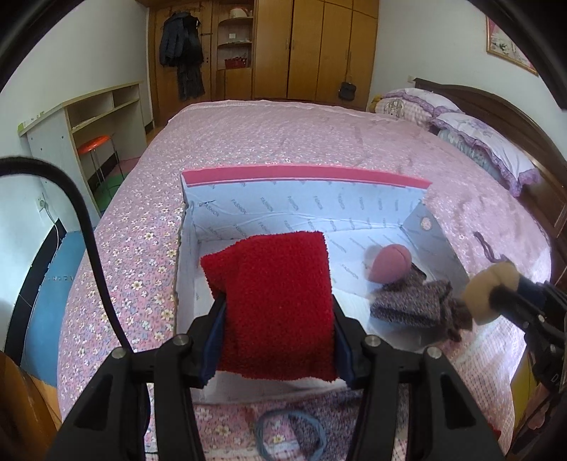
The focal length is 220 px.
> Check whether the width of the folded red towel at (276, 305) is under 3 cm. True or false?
False
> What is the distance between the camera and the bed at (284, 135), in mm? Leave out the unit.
550
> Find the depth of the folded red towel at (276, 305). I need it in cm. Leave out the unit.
9
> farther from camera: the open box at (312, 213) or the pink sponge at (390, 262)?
open box
